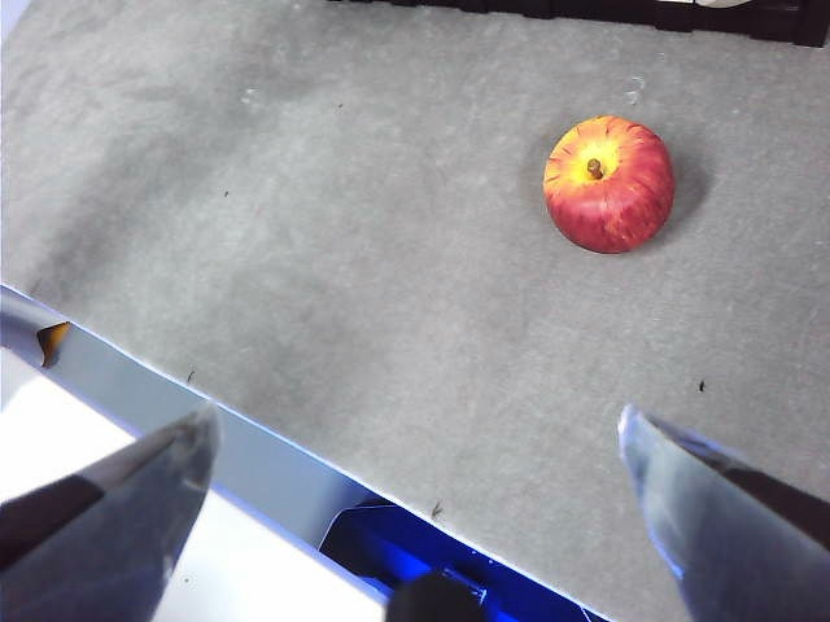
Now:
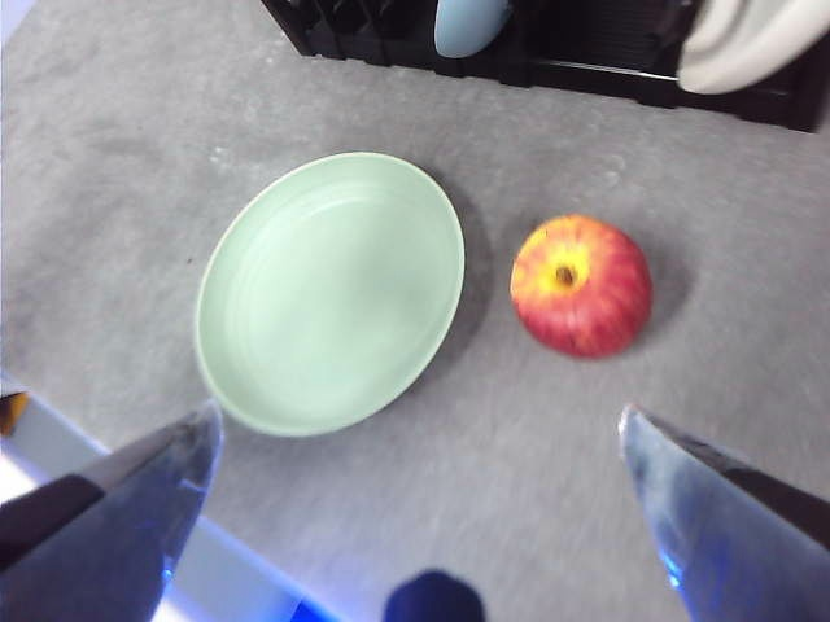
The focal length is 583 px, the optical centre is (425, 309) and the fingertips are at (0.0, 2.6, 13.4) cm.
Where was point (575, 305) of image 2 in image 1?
[606, 191]
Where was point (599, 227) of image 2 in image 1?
[628, 123]
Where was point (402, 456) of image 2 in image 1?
[440, 353]
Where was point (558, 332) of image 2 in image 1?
[589, 217]
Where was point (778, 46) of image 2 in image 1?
out of view
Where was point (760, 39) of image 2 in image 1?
out of view
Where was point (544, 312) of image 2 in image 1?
[576, 200]
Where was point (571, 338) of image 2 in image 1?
[601, 222]
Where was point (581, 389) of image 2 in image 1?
[606, 283]
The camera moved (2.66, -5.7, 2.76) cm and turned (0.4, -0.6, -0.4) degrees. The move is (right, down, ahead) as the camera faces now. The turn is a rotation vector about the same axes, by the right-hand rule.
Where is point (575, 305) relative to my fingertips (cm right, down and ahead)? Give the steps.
Match in image 1: (606, 191)
Lens distortion: small
Without the rotation = (606, 191) rotated by (-0.4, 0.6, 0.4) degrees = (613, 196)
Disparity in y = 196 − 305 = -109 px
Pixels from centre = 196 − 309 = -113 px
Depth = (focal length × move down − pixels from centre × move ahead) ÷ disparity = (583 × (-5.7) − (-113) × 2.76) ÷ (-109) = (-3323.1 − (-311.88)) ÷ (-109) = -3011.22 ÷ (-109) = 27.6 cm
Right of the camera = (x − centre x) × depth ÷ focal length = (575 − 425) × 27.6 ÷ 583 = 7.1 cm
Down from the camera = (y − centre y) × depth ÷ focal length = (305 − 309) × 27.6 ÷ 583 = -0.2 cm
From the fingertips = (right, down, depth) − fingertips = (7.1, -0.2, 27.6) − (0.0, 2.6, 13.4) = (7.1, -2.8, 14.2) cm
Would the fingertips close on that exact spot? no
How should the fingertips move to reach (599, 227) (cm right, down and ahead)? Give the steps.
Match in image 1: (628, 123)
Lens distortion: small
Without the rotation = (628, 123) rotated by (-0.4, 0.6, 0.4) degrees = (636, 128)
Disparity in y = 128 − 227 = -99 px
Pixels from centre = 128 − 309 = -181 px
Depth = (focal length × move down − pixels from centre × move ahead) ÷ disparity = (583 × (-5.7) − (-181) × 2.76) ÷ (-99) = (-3323.1 − (-499.56)) ÷ (-99) = -2823.54 ÷ (-99) = 28.5 cm
Right of the camera = (x − centre x) × depth ÷ focal length = (599 − 425) × 28.5 ÷ 583 = 8.5 cm
Down from the camera = (y − centre y) × depth ÷ focal length = (227 − 309) × 28.5 ÷ 583 = -4.0 cm
From the fingertips = (right, down, depth) − fingertips = (8.5, -4.0, 28.5) − (0.0, 2.6, 13.4) = (8.5, -6.6, 15.1) cm
Would the fingertips close on that exact spot? no
